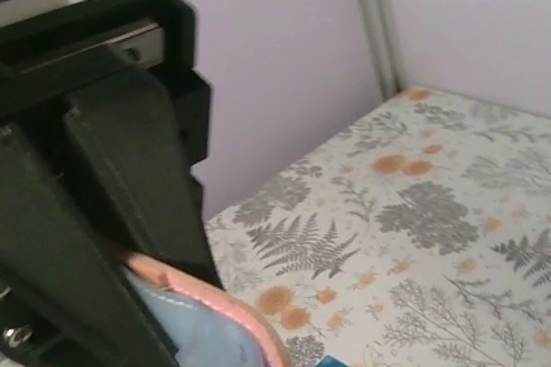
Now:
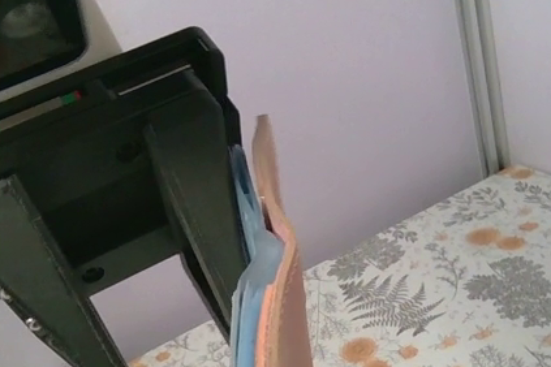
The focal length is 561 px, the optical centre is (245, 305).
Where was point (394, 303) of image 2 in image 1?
[305, 245]
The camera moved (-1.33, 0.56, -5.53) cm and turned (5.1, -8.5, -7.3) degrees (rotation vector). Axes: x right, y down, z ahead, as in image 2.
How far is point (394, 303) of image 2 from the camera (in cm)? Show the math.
Same point in image 1: (305, 245)
Lens distortion: small
Corrected for the turn = (305, 245) rotated by (-5.1, 8.5, 7.3) degrees = (395, 308)
Parallax in y = 308 - 303 = 5 px, too small to triangulate
Estimated depth ~ 67.1 cm
